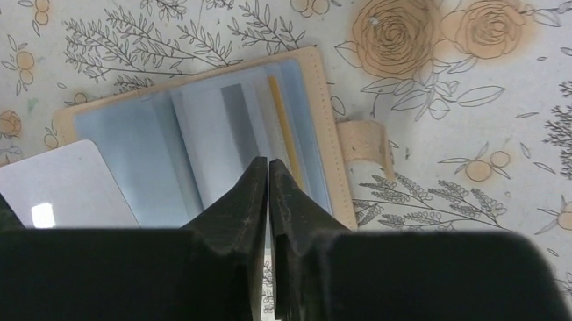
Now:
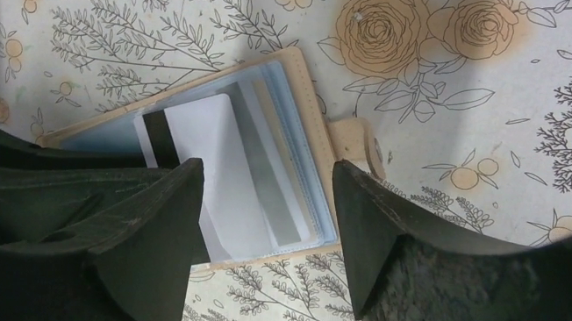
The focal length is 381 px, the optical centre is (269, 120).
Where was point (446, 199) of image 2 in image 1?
[462, 191]
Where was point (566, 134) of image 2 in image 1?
[571, 125]
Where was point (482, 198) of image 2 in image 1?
[496, 188]
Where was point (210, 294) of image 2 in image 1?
hidden
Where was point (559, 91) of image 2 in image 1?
[564, 86]
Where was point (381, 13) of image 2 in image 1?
[396, 17]
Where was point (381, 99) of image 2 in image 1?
[397, 99]
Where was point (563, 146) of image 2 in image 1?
[569, 136]
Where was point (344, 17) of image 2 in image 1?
[360, 21]
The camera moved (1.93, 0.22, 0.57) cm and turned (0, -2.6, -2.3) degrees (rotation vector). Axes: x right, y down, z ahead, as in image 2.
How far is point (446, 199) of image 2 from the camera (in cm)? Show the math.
In image 1: (462, 191)
Lens distortion: small
With the camera's turn undone = (462, 191) rotated by (0, 2.6, 2.3) degrees = (481, 201)
Shift in x = 481 - 446 = 35 px
Pixels from centre = 481 - 269 = 212 px
Depth = (focal length × move right - pixels from centre × move ahead) / shift = (381 × 1.93 - 212 × 0.57) / 35 = (735.33 - 120.84) / 35 = 614.49 / 35 = 17.6 cm
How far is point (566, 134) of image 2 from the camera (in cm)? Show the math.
In image 1: (571, 125)
Lens distortion: small
With the camera's turn undone = (571, 125) rotated by (0, 2.6, 2.3) degrees = (600, 138)
Shift in x = 600 - 566 = 34 px
Pixels from centre = 600 - 269 = 331 px
Depth = (focal length × move right - pixels from centre × move ahead) / shift = (381 × 1.93 - 331 × 0.57) / 34 = (735.33 - 188.67) / 34 = 546.66 / 34 = 16.1 cm
